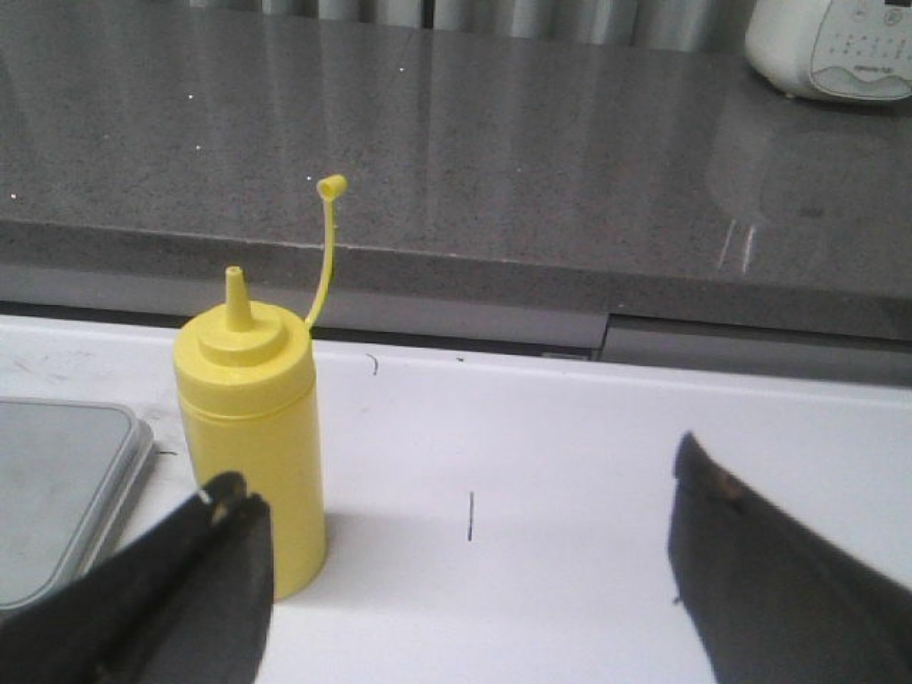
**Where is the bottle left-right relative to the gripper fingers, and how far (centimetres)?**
left: 9.3 cm

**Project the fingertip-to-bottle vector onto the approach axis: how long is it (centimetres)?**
about 17.9 cm

